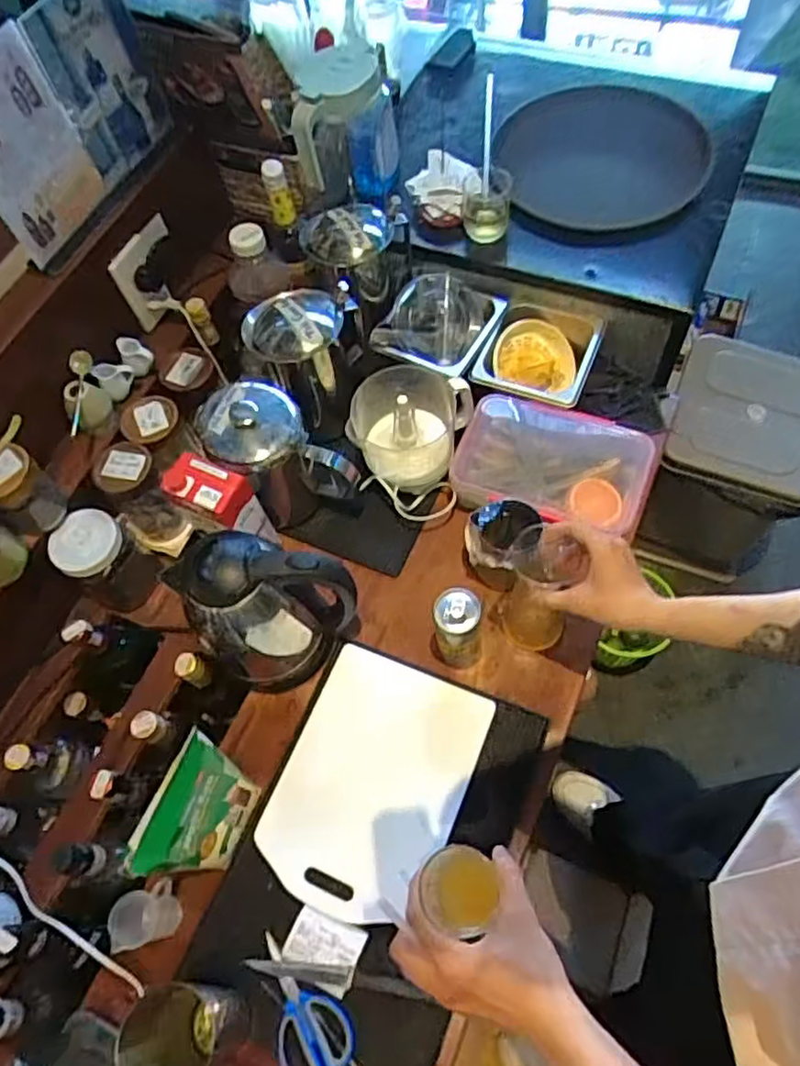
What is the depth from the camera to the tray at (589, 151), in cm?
108.7
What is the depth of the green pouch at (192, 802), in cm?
74.5
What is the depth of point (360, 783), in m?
0.83
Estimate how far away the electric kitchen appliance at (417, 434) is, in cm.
98.1
